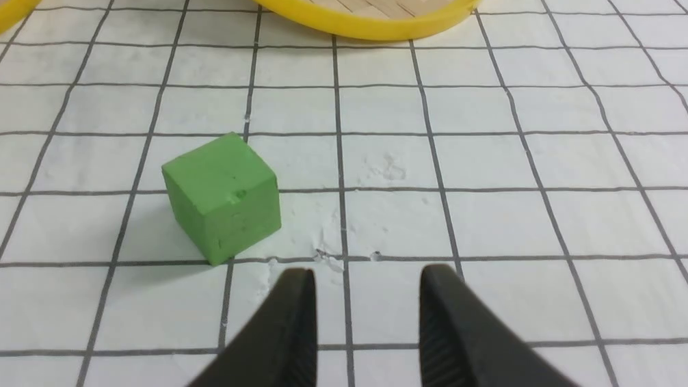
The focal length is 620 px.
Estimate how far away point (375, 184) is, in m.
0.296
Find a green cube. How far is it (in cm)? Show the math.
Pixel: (220, 180)
Endpoints: (197, 149), (253, 243)
Apparent size = √((253 − 197)² + (243 − 149)²) = 109 px
Real size ≈ 4.7 cm
Distance from the camera = focal length × real size ÷ apparent size = 620 × 4.7 ÷ 109 = 26.7 cm
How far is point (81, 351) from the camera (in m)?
0.230
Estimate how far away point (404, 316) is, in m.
0.244
